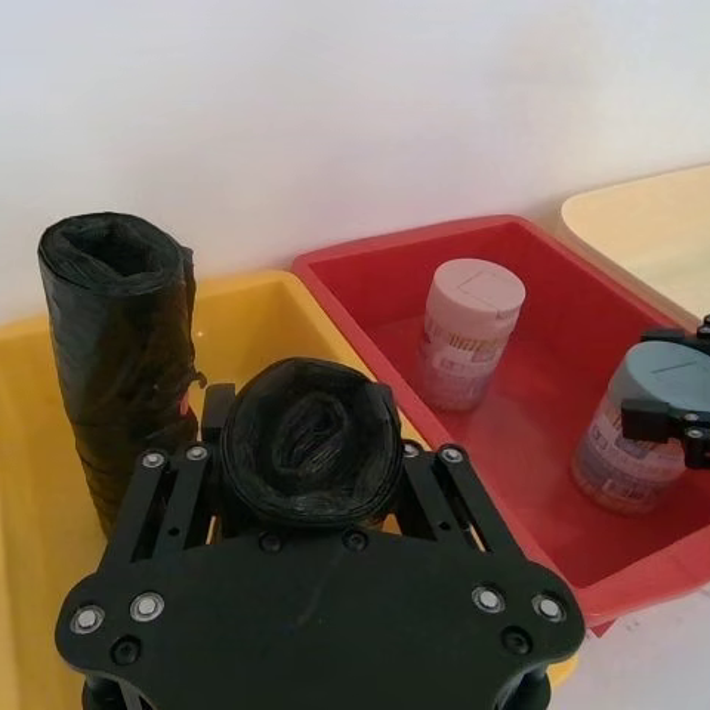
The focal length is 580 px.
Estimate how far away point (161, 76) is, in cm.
27.0
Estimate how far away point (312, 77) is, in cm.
30.1
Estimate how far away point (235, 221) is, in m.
0.342
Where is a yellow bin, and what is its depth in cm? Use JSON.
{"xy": [37, 533], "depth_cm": 27.9}
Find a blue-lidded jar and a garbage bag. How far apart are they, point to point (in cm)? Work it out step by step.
Blue-lidded jar: at (626, 474), depth ≈ 29.6 cm
Garbage bag: at (120, 287), depth ≈ 18.0 cm
Gap across the image ≈ 24.1 cm
Depth gap = 29.6 − 18.0 = 11.6 cm
Total distance = √(gap across the image² + depth gap²) = √(24.1² + 11.6²) = 26.7 cm
